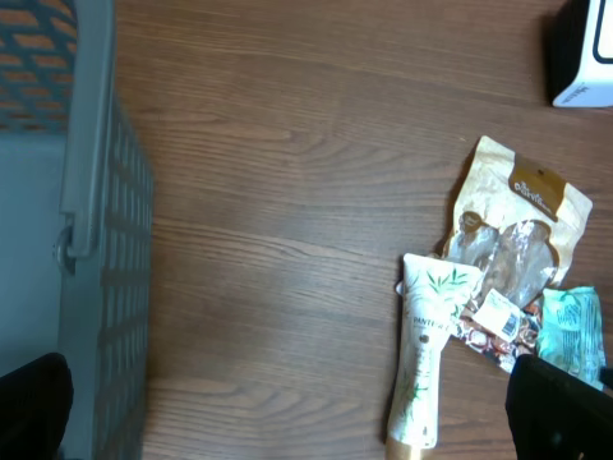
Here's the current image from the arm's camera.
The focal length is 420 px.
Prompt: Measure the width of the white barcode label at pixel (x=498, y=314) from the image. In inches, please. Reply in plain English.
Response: The breadth of the white barcode label at pixel (x=498, y=314) is about 2.0 inches.

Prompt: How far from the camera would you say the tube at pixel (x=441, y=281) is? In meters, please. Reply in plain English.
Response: From where the picture was taken, the tube at pixel (x=441, y=281) is about 0.442 meters away.

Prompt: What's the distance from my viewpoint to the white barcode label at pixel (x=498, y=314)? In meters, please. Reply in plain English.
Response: The estimated depth of the white barcode label at pixel (x=498, y=314) from the camera is 0.444 meters.

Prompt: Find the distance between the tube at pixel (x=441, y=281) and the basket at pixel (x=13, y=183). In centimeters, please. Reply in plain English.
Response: The distance of the tube at pixel (x=441, y=281) from the basket at pixel (x=13, y=183) is about 45.6 centimeters.

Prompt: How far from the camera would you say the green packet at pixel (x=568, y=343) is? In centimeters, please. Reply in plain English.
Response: From the lens, the green packet at pixel (x=568, y=343) is about 43.9 centimeters away.

